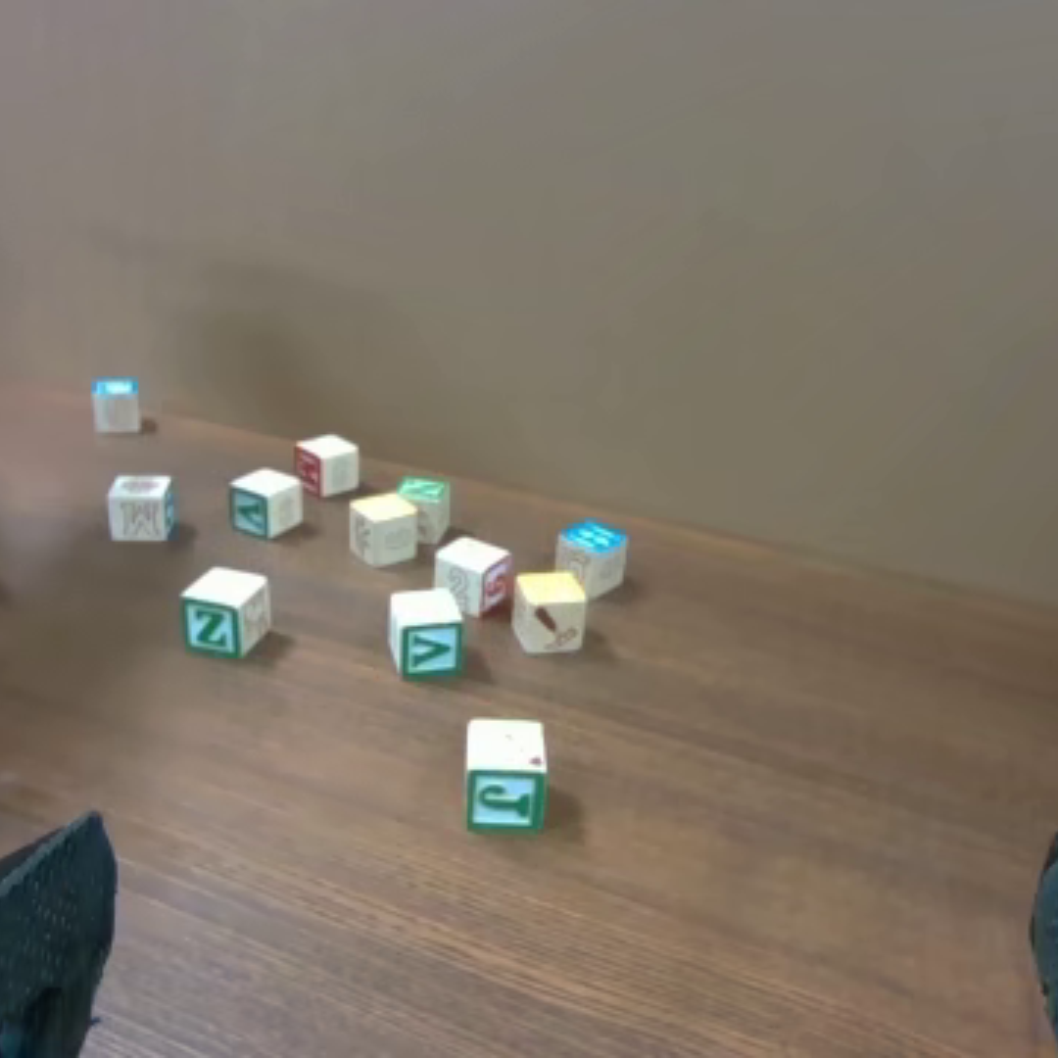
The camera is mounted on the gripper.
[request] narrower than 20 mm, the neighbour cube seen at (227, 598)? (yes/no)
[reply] no
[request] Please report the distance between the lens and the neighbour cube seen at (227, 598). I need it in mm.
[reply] 442 mm
